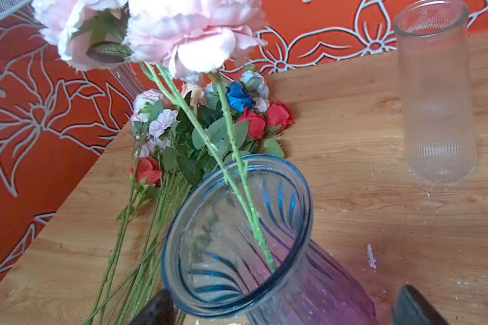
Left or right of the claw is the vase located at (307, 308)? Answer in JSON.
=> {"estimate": "right"}
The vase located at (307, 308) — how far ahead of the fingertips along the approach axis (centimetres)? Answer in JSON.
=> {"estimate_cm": 7.2}
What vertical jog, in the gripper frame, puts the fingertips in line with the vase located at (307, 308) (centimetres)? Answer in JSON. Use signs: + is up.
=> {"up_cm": -11.0}
